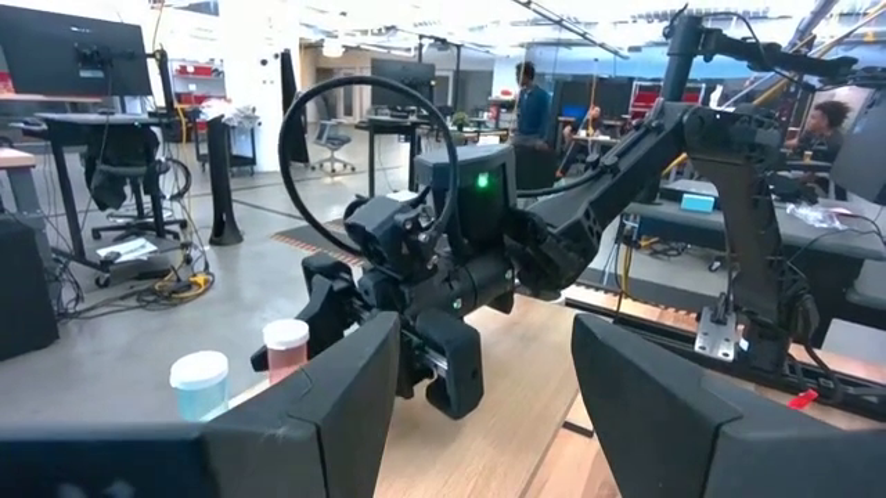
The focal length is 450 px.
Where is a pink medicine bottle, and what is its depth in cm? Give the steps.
Pixel: (284, 332)
Opposite edges: (267, 352), (306, 352)
Size in the image = 306 - 267 = 39 px
Physical size ≈ 2.3 cm
Distance from the camera = focal length × physical size / size in the image = 450 × 2.3 / 39 = 26.5 cm
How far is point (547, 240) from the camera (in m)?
0.368
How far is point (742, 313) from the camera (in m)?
0.625
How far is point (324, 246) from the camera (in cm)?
354.9
